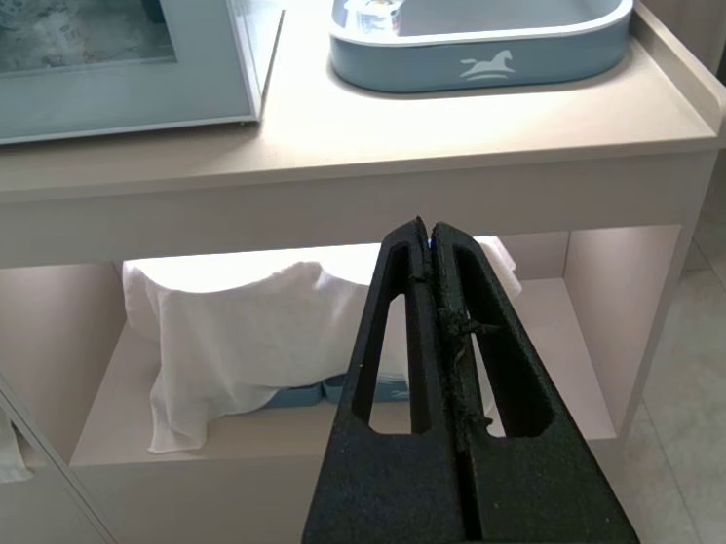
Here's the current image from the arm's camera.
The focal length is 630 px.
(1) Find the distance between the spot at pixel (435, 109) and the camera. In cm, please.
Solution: 64.0 cm
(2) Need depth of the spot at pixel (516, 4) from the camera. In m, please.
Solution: 0.835 m
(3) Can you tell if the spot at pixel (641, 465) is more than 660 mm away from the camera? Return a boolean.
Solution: True
